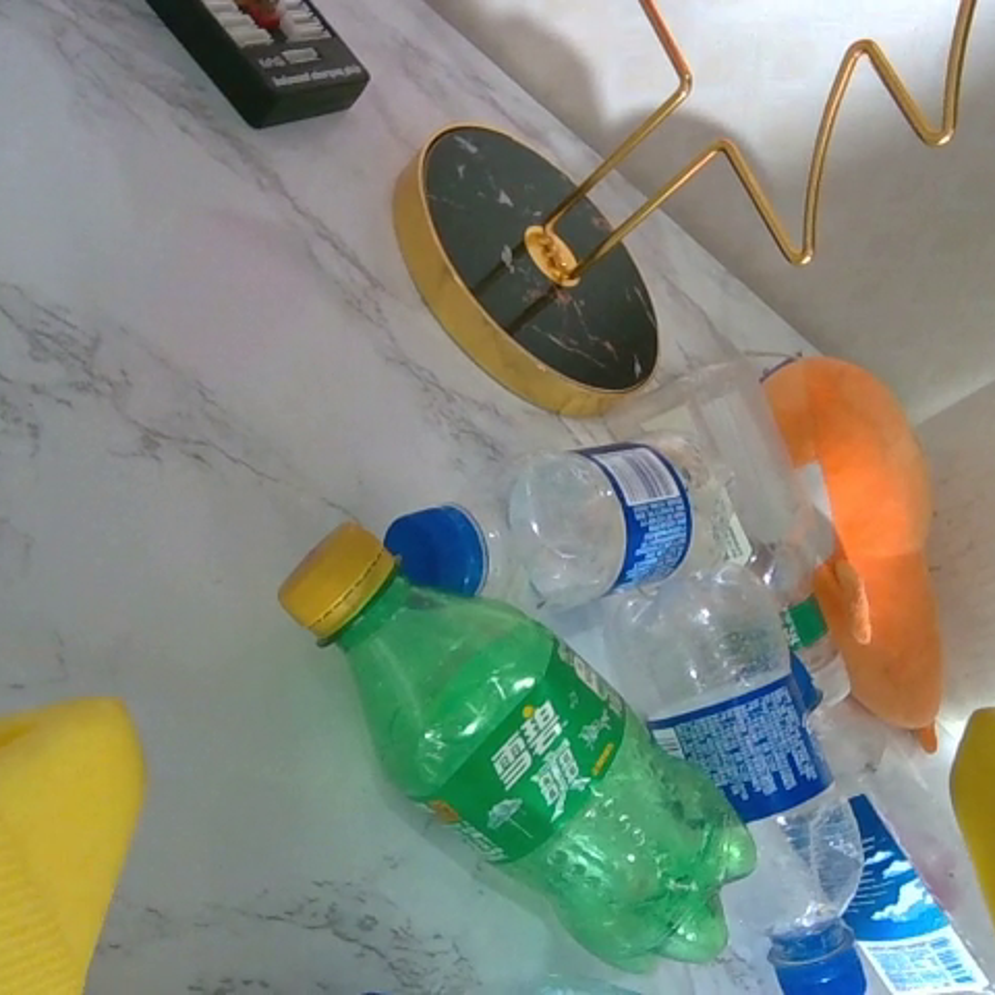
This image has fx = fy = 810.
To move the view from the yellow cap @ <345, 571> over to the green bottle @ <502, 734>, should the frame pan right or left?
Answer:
right
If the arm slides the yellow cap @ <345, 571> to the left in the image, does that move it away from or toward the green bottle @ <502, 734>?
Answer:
away from
